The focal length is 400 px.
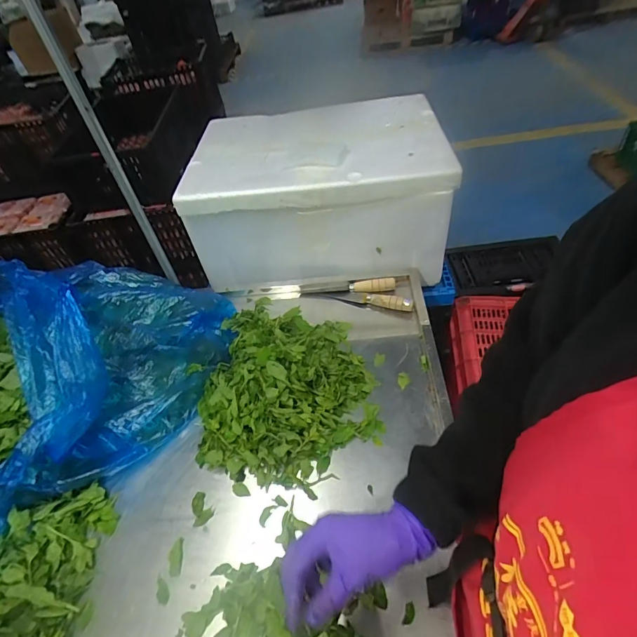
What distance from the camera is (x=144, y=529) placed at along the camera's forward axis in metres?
0.574

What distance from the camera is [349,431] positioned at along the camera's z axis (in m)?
0.631

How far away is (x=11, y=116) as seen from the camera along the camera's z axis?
1553 mm

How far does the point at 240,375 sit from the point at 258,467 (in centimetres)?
14.6

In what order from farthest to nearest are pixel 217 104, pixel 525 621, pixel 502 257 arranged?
pixel 217 104 > pixel 502 257 > pixel 525 621

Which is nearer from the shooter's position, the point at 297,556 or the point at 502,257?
the point at 297,556

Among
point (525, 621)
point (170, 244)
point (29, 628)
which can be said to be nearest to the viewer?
point (525, 621)

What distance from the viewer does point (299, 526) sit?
0.552 metres

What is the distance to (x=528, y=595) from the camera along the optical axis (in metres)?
0.266

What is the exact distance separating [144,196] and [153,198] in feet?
0.104

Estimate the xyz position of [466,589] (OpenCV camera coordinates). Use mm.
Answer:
(153, 282, 411)

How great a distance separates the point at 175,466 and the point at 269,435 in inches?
6.66

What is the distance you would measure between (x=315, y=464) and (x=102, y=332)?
441mm

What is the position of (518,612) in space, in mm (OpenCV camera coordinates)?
(138, 203, 274)

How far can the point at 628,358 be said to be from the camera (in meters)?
0.210

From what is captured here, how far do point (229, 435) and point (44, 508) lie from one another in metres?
0.291

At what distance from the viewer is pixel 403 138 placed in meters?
0.749

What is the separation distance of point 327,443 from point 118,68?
1.818 meters

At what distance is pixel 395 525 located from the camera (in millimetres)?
368

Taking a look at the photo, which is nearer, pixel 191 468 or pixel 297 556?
pixel 297 556

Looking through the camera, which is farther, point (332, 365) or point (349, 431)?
point (332, 365)

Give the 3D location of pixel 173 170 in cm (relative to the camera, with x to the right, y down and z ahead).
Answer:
(-52.5, -53.5, 143.7)

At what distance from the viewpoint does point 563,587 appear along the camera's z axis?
0.740 ft
